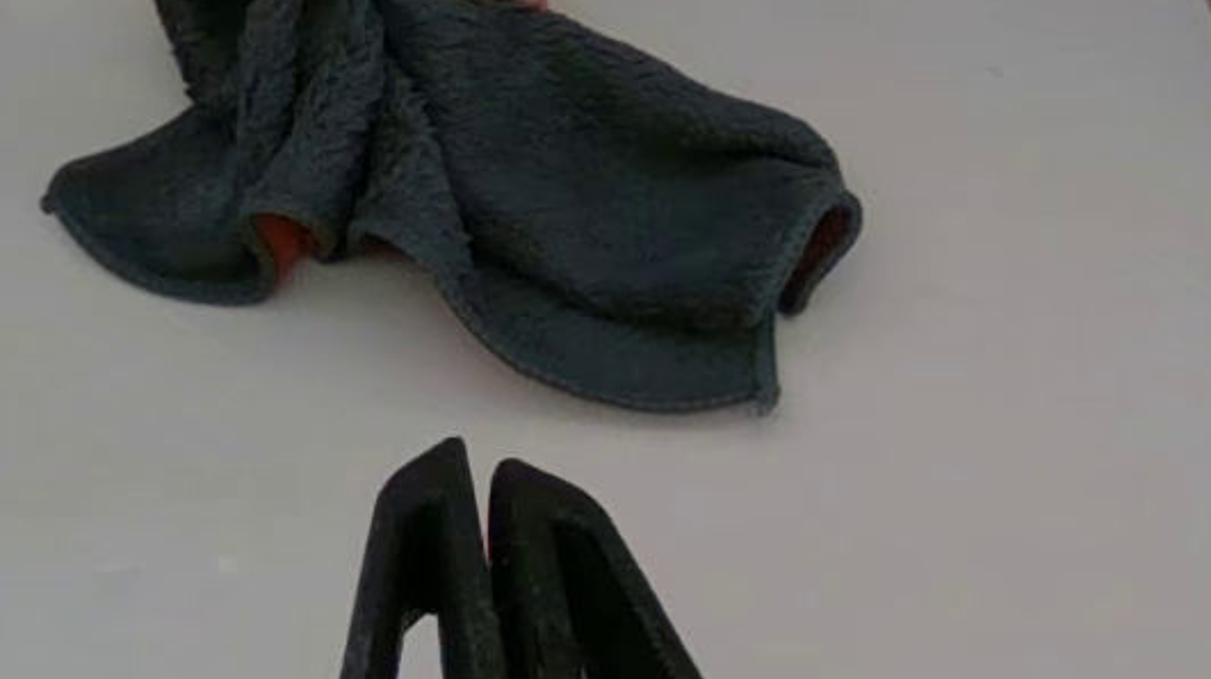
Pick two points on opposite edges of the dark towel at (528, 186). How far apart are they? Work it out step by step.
True size ~ 16.6 cm
Edge pixels: (159, 9), (790, 312)
Apparent size = sqrt((790 - 159)**2 + (312 - 9)**2) = 700 px
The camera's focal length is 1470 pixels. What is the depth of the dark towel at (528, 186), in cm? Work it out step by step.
Distance = focal length * true size / apparent size = 1470 * 16.6 / 700 = 34.9 cm
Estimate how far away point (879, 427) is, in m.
0.319
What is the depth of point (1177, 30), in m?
0.381
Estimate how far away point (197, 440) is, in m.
0.319
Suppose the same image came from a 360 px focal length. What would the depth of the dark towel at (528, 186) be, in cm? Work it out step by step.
Distance = focal length * true size / apparent size = 360 * 16.6 / 700 = 8.5 cm
